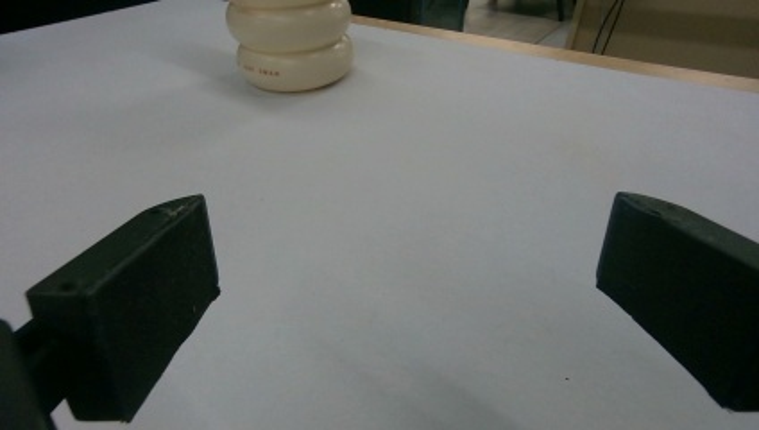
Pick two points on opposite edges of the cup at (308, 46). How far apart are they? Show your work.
True size ≈ 9.3 cm
Opposite edges: (238, 46), (351, 46)
Apparent size = 351 − 238 = 113 px
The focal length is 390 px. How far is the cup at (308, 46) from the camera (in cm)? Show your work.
Distance = focal length × true size / apparent size = 390 × 9.3 / 113 = 32.1 cm
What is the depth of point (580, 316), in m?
0.157
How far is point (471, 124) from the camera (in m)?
0.282
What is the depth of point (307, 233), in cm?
19.9
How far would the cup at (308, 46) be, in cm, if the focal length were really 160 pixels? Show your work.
Distance = focal length × true size / apparent size = 160 × 9.3 / 113 = 13.2 cm
